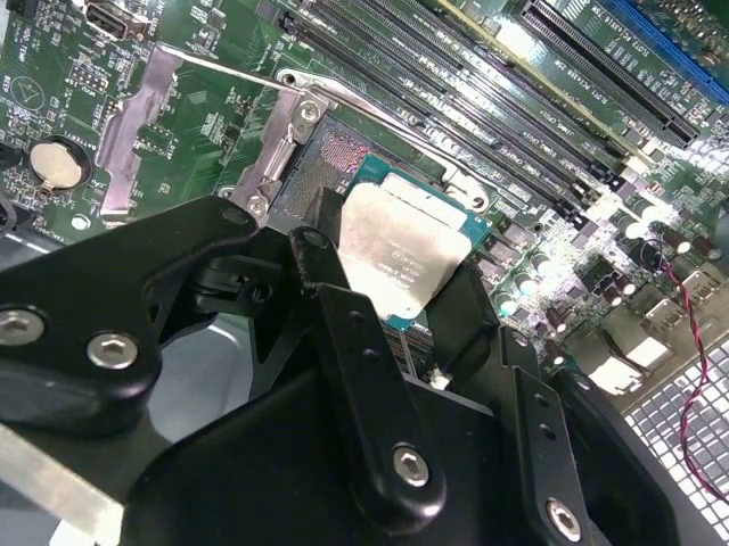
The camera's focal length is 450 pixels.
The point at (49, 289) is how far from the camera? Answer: about 6.7 cm
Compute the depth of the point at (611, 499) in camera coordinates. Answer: about 9.4 cm
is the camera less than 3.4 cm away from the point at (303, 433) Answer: no
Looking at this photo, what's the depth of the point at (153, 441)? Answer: about 6.4 cm
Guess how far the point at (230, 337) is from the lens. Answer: about 22.7 cm
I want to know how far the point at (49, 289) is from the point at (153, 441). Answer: about 2.8 cm
